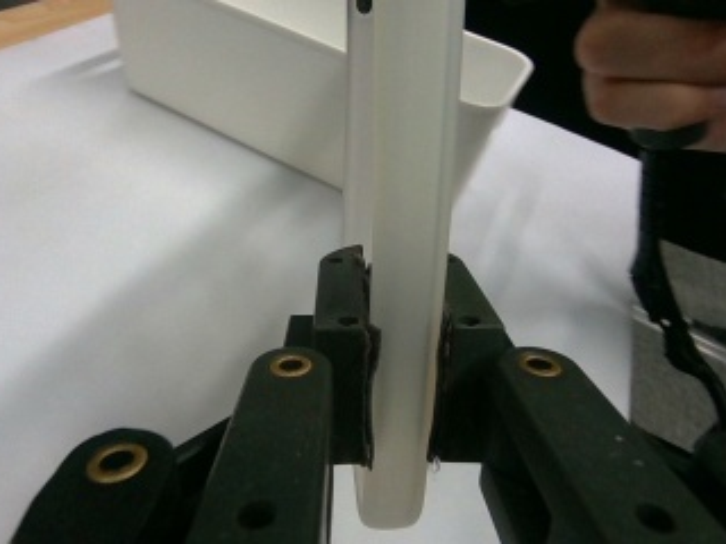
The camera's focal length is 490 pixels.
1. Quick one: depth of the point at (679, 105)?
167 mm
2. What distance separates the point at (132, 316) from the camera?
235 mm
3. how far away is the point at (100, 60) from the point at (132, 316)
271 mm
4. which of the point at (100, 60) and the point at (656, 293) does the camera see from farther away
the point at (100, 60)
